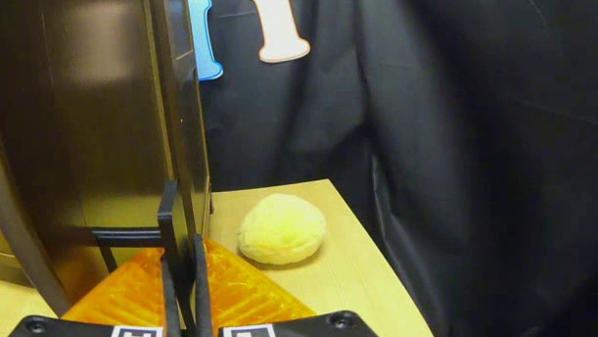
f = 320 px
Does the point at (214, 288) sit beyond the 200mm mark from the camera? No
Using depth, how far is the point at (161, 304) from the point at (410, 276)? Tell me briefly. approx 967mm
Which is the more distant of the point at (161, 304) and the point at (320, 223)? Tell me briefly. I'd go with the point at (320, 223).
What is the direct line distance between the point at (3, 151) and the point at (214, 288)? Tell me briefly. approx 92mm
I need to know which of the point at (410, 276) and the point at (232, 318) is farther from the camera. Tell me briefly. It would be the point at (410, 276).
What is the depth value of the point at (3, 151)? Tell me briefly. It's about 67mm away.
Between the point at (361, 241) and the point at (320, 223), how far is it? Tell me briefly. approx 127mm
